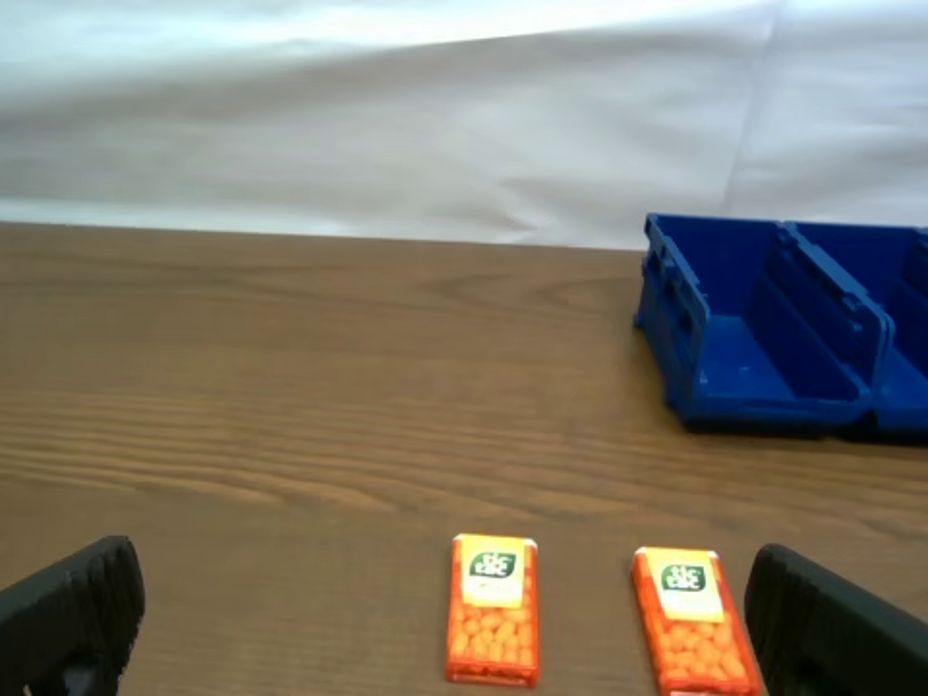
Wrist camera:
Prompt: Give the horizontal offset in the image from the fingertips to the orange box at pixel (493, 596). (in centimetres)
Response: Right 1.9 centimetres.

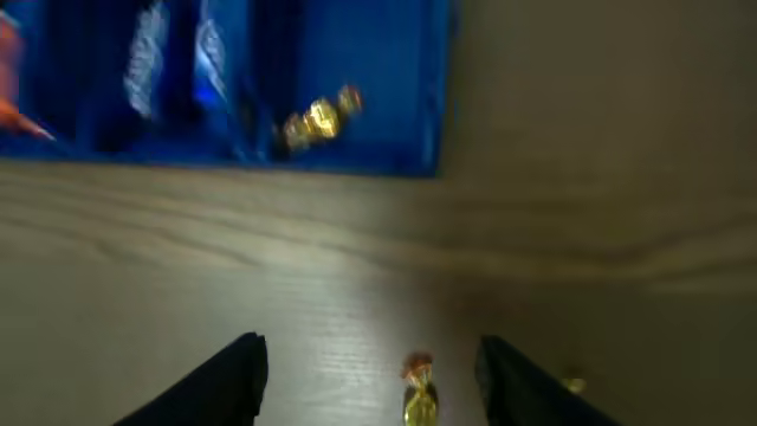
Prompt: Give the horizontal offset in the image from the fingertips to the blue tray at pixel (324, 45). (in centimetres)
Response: Left 3.9 centimetres.

